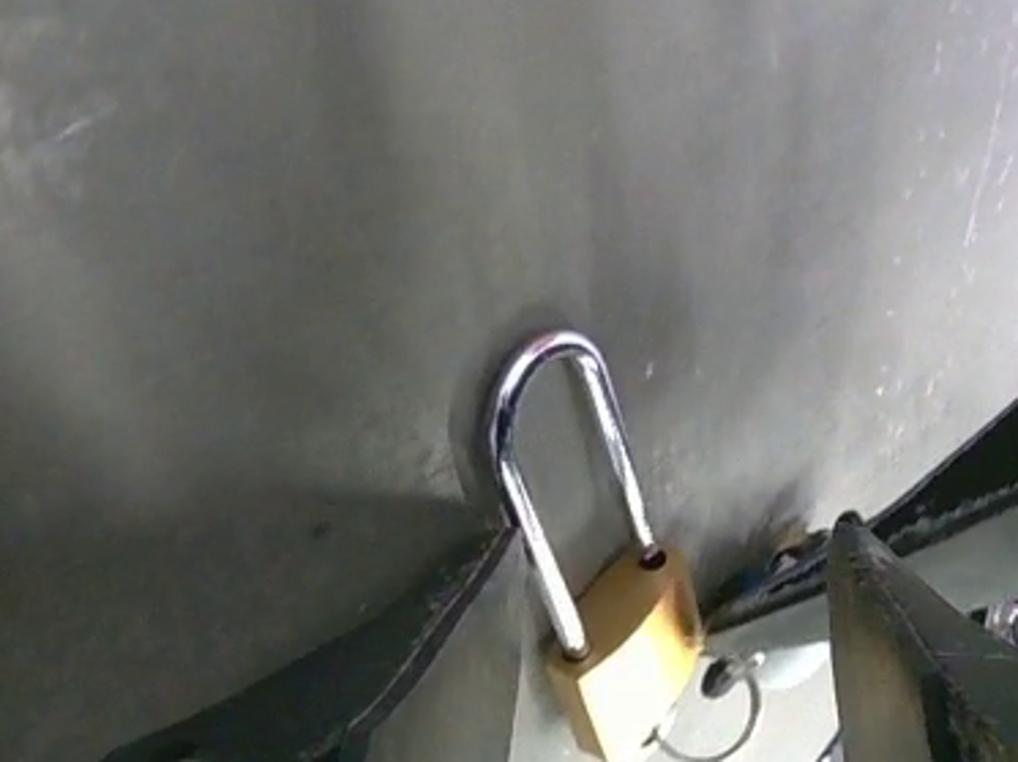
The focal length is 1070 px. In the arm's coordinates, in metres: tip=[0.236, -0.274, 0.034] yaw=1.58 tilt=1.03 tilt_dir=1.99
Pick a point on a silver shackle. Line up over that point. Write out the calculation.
Silver shackle: at (547, 348)
Going straight down, the gripper lands at: (548, 506)
Gap right in the picture ≈ 0.000 m
Gap up in the picture ≈ 0.027 m
Picture right, in the arm's axes = (cos(yaw), sin(yaw)) = (cos(1.58), sin(1.58)) = (-0.009, 1.000)
Picture up, in the arm's axes = (-sin(yaw), cos(yaw)) = (-1.000, -0.009)
Move = gap right × picture right + gap up × picture up = 0.000 × (-0.009, 1.000) + 0.027 × (-1.000, -0.009) = (-0.027, 0.000) m
Target = tip + move = (0.236, -0.274) + (-0.027, 0.000) = (0.209, -0.274) m
Distance to move = √((-0.027)² + 0.000²) = 0.027 m
Lined up before moving (within 0.02 m)? 0.027 ≥ 0.02, so no
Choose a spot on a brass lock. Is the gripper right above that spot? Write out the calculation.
Brass lock: at (626, 651)
Going straight down, the gripper lands at: (548, 506)
Gap right in the picture ≈ 0.006 m
Gap up in the picture ≈ -0.027 m
Picture right, in the arm's axes = (cos(yaw), sin(yaw)) = (cos(1.58), sin(1.58)) = (-0.009, 1.000)
Picture up, in the arm's axes = (-sin(yaw), cos(yaw)) = (-1.000, -0.009)
Move = gap right × picture right + gap up × picture up = 0.006 × (-0.009, 1.000) + (-0.027) × (-1.000, -0.009) = (0.027, 0.006) m
Target = tip + move = (0.236, -0.274) + (0.027, 0.006) = (0.263, -0.268) m
Distance to move = √(0.027² + 0.006²) = 0.028 m
Lined up (within 0.02 m)? 0.028 ≥ 0.02, so no
